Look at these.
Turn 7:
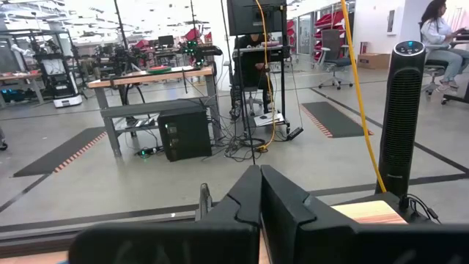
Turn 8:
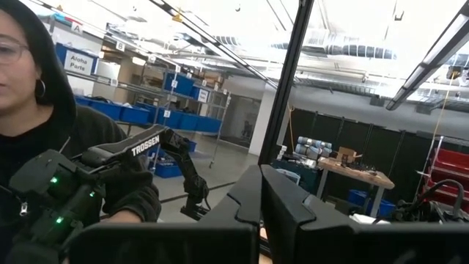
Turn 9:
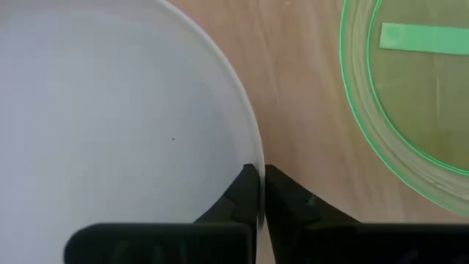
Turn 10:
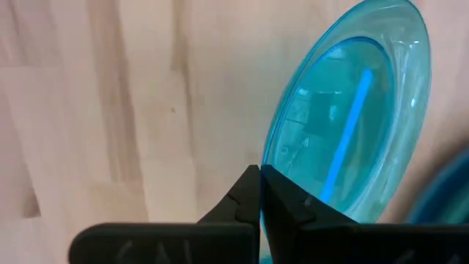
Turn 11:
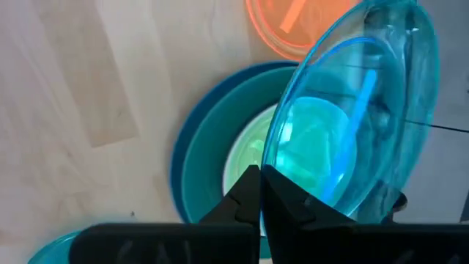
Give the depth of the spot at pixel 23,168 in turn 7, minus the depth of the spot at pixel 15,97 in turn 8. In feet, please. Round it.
7
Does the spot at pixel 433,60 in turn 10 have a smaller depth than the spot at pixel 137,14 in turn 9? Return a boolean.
false
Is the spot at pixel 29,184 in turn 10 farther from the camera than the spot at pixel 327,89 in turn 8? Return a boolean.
false
